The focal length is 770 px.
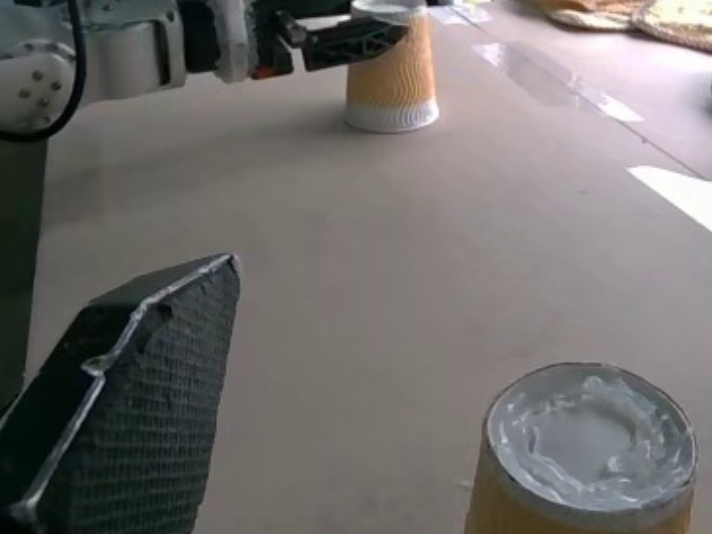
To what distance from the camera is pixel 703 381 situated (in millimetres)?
318

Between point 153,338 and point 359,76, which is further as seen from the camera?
point 359,76

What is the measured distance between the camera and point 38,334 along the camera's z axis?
0.385 meters

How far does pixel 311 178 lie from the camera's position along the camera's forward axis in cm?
49.3

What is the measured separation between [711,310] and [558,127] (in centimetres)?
21.8

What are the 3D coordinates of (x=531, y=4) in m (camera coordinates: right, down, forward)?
(0.190, -0.285, 0.804)

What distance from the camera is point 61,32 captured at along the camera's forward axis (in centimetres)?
43.7

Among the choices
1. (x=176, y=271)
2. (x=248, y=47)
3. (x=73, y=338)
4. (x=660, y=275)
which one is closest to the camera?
(x=73, y=338)

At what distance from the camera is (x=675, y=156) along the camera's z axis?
1.619 ft

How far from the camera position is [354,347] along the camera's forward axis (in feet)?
1.176

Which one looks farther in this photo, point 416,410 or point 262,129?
point 262,129

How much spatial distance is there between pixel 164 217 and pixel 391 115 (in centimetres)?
17.1

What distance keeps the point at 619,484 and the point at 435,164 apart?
336mm

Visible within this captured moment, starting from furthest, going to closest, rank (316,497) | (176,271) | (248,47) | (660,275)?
(248,47)
(660,275)
(316,497)
(176,271)

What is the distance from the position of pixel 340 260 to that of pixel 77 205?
0.175 meters

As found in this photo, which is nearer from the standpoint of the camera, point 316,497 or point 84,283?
point 316,497

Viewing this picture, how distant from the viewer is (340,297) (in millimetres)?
390

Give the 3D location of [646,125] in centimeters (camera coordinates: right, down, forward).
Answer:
(20.9, -10.1, 53.3)

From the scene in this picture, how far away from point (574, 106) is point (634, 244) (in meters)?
0.194

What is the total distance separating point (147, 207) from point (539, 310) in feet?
0.796

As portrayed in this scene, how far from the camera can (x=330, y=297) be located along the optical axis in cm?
39.1

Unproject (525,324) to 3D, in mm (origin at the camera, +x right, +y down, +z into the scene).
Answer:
(80, 27, 360)

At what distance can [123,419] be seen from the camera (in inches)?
2.92
